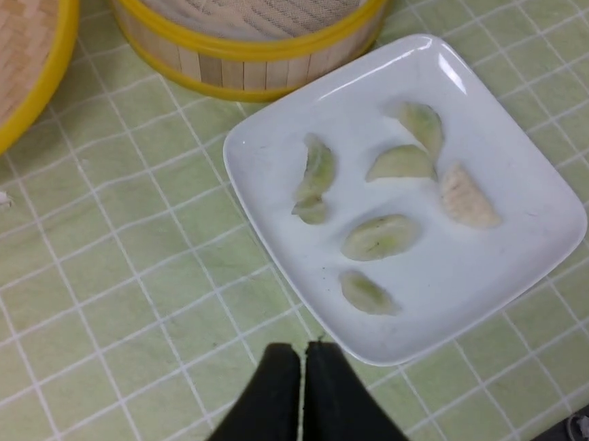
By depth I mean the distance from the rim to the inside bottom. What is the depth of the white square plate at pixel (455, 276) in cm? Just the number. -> 1.7
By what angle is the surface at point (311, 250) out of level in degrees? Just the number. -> 1
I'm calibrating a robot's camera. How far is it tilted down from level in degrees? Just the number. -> 68
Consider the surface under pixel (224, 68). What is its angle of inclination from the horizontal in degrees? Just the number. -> 90
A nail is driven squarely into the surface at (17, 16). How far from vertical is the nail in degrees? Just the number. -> 30
